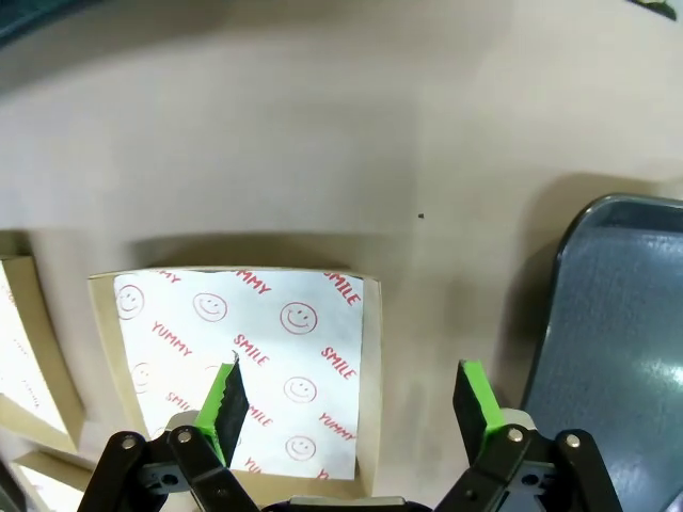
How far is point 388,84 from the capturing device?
0.147 metres

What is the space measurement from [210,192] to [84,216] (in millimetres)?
77

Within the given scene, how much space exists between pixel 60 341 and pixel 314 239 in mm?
184

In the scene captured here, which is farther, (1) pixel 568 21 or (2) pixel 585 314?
(2) pixel 585 314

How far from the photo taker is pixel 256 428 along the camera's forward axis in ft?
0.693

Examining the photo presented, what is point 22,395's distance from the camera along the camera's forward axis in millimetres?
227

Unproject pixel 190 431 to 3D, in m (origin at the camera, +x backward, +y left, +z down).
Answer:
(-0.091, 0.040, 0.044)

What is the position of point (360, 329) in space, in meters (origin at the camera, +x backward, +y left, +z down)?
(-0.184, -0.008, 0.031)

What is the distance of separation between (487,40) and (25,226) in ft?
0.865

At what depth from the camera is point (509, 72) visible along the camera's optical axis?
0.462ft

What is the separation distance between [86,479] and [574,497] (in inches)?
13.40

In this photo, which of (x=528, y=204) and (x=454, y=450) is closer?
(x=528, y=204)

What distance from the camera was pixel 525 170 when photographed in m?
0.155

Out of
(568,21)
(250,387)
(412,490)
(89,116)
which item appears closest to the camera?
(568,21)

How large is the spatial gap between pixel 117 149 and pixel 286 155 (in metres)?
0.085

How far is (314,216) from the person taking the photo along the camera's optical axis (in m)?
0.167

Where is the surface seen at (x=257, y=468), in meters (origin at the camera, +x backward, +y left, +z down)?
(-0.223, 0.055, 0.132)

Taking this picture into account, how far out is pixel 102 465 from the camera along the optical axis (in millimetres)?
73

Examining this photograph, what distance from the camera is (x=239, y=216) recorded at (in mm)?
168

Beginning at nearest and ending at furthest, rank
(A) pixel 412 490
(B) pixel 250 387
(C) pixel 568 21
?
(C) pixel 568 21 → (B) pixel 250 387 → (A) pixel 412 490

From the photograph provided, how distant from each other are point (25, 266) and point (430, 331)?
0.761 ft

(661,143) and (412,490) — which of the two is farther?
(412,490)

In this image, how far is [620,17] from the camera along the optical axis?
4.89 inches
